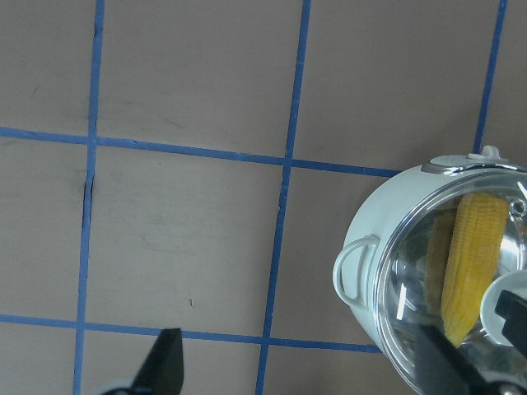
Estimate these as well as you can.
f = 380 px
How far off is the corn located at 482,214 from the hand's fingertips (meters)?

0.329

